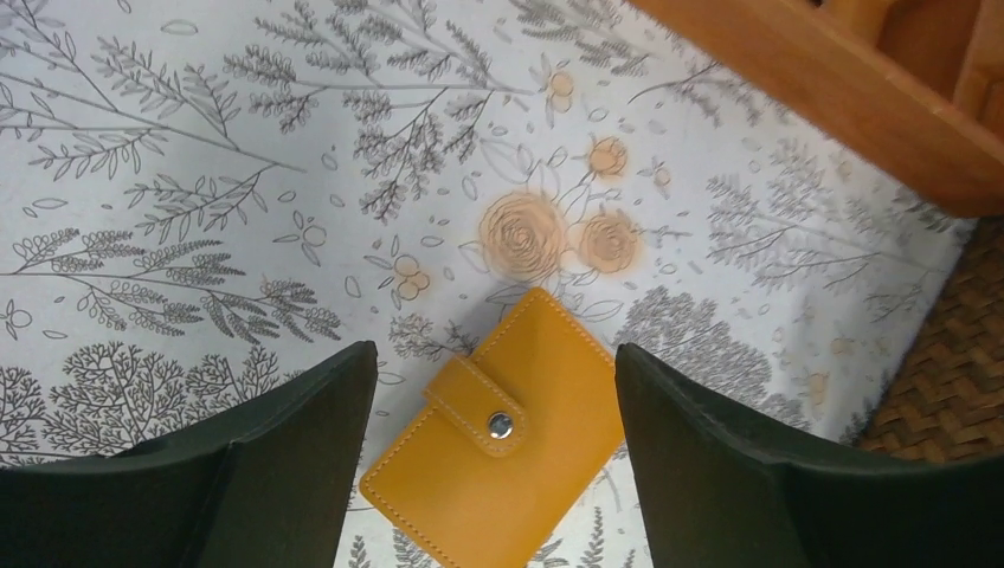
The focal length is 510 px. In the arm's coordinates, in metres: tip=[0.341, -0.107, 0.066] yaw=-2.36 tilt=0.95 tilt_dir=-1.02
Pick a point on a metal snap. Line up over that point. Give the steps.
Metal snap: at (500, 423)
Where the gripper would land: (452, 340)
Offset right in the image ≈ 0.014 m
Offset up in the image ≈ -0.030 m
Image right, in the arm's axes = (cos(yaw), sin(yaw)) = (cos(-2.36), sin(-2.36)) = (-0.710, -0.704)
Image up, in the arm's axes = (-sin(yaw), cos(yaw)) = (0.704, -0.710)
Move = offset right · image right + offset up · image up = 0.014 · (-0.710, -0.704) + (-0.030) · (0.704, -0.710) = (-0.031, 0.011) m
New position = tip + move = (0.341, -0.107) + (-0.031, 0.011) = (0.310, -0.096) m
Distance to move = √((-0.031)² + 0.011²) = 0.033 m
Already lined up (within 0.02 m)? 0.033 ≥ 0.02, so no
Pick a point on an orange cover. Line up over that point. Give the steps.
Orange cover: at (475, 491)
Where the gripper would land: (452, 340)
Offset right in the image ≈ 0.005 m
Offset up in the image ≈ -0.056 m
Image right, in the arm's axes = (cos(yaw), sin(yaw)) = (cos(-2.36), sin(-2.36)) = (-0.710, -0.704)
Image up, in the arm's axes = (-sin(yaw), cos(yaw)) = (0.704, -0.710)
Move = offset right · image right + offset up · image up = 0.005 · (-0.710, -0.704) + (-0.056) · (0.704, -0.710) = (-0.043, 0.036) m
New position = tip + move = (0.341, -0.107) + (-0.043, 0.036) = (0.298, -0.071) m
Distance to move = √((-0.043)² + 0.036²) = 0.056 m
Already lined up (within 0.02 m)? 0.056 ≥ 0.02, so no
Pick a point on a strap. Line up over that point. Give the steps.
Strap: at (465, 395)
Where the gripper would land: (452, 340)
Offset right in the image ≈ 0.001 m
Offset up in the image ≈ -0.019 m
Image right, in the arm's axes = (cos(yaw), sin(yaw)) = (cos(-2.36), sin(-2.36)) = (-0.710, -0.704)
Image up, in the arm's axes = (-sin(yaw), cos(yaw)) = (0.704, -0.710)
Move = offset right · image right + offset up · image up = 0.001 · (-0.710, -0.704) + (-0.019) · (0.704, -0.710) = (-0.014, 0.013) m
New position = tip + move = (0.341, -0.107) + (-0.014, 0.013) = (0.327, -0.094) m
Distance to move = √((-0.014)² + 0.013²) = 0.019 m
Already lined up (within 0.02 m)? 0.019 < 0.02, so yes
